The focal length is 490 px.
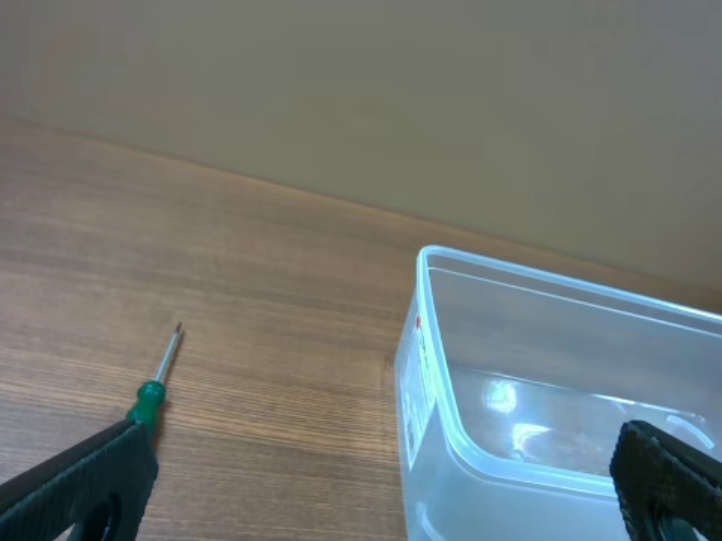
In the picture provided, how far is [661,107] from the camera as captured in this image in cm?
55.4

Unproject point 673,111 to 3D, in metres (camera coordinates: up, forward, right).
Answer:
(0.189, 0.557, 0.371)

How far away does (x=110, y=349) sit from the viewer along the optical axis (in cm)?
32.0

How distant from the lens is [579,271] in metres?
0.62

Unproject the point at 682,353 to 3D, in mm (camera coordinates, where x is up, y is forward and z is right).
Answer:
(-67, 376, 258)

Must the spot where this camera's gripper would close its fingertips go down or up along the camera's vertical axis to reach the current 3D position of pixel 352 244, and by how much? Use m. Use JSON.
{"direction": "up", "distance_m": 0.062}

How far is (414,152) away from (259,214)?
201mm

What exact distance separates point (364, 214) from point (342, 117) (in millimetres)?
116

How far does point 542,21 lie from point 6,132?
582 mm

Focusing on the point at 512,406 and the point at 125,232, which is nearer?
the point at 512,406

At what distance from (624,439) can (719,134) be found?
0.65 meters

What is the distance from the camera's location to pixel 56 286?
1.168 ft

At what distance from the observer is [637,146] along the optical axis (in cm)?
57.9

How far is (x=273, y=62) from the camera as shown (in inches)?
21.23

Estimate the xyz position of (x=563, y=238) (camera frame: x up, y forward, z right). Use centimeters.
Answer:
(4.4, 64.8, 27.5)

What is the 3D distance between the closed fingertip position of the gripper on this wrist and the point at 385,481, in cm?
21.2

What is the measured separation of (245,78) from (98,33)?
0.15 metres

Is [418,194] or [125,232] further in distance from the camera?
[418,194]

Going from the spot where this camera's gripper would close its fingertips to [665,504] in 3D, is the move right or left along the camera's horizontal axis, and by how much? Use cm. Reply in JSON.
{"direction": "right", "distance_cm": 4.5}

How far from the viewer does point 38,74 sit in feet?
1.80

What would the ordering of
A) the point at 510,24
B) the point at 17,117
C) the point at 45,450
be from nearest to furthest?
the point at 45,450, the point at 510,24, the point at 17,117

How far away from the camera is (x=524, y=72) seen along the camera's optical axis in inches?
21.21

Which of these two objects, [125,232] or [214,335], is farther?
[125,232]

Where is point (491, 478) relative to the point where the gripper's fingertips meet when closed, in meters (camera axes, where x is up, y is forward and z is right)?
(-0.050, 0.099, 0.048)

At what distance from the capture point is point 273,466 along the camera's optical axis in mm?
277

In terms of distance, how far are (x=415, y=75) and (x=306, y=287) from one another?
28.0 centimetres

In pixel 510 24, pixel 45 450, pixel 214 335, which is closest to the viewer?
pixel 45 450
